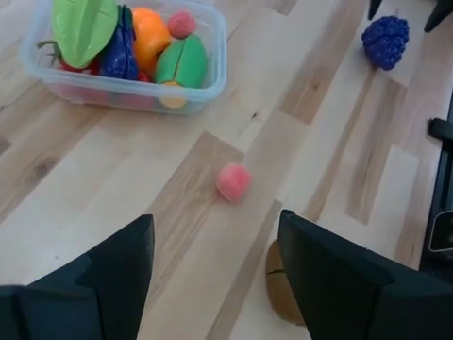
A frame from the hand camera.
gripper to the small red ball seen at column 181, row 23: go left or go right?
left
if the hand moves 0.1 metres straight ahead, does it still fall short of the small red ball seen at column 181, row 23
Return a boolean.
True
